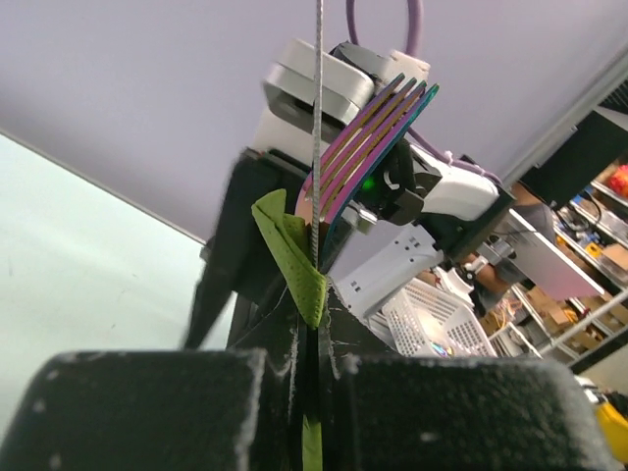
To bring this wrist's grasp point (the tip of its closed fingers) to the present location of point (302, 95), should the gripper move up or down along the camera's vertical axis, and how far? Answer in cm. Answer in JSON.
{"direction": "up", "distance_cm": 8.4}

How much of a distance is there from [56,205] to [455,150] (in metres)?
0.73

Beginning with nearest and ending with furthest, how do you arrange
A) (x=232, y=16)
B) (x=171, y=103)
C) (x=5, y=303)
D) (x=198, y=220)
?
(x=5, y=303), (x=232, y=16), (x=171, y=103), (x=198, y=220)

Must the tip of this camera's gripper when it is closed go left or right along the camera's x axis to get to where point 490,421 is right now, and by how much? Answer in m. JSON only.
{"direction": "right", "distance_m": 0.016}

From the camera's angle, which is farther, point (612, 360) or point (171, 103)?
point (612, 360)

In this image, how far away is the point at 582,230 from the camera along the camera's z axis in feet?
13.21

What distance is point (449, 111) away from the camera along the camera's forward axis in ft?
2.41

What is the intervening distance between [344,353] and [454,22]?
0.74 m

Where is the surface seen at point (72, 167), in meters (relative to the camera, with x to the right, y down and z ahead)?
(-0.476, -0.138, 0.736)

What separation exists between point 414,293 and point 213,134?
695 millimetres

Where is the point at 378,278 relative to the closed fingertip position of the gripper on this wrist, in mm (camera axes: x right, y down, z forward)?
(89, 39, 400)

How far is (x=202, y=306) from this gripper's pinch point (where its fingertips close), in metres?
0.09

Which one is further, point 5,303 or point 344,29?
point 344,29

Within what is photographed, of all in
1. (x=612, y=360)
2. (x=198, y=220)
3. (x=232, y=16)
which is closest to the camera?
(x=232, y=16)

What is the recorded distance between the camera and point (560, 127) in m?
0.74

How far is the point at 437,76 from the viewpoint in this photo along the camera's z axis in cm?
69.9

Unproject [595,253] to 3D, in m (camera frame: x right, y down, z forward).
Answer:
(2.793, 0.152, 3.818)

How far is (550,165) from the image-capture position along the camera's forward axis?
0.86 meters

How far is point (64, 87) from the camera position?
0.67 meters

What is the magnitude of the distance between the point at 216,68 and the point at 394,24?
0.32 meters

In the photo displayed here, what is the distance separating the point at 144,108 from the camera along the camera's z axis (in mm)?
697

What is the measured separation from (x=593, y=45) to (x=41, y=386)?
0.91m

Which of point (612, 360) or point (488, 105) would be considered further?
point (612, 360)

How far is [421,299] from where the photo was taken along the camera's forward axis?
44.09 inches

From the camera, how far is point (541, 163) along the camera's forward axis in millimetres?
867

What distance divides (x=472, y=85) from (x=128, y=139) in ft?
2.15

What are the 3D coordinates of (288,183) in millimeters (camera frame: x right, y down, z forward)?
(-15, -29, 203)
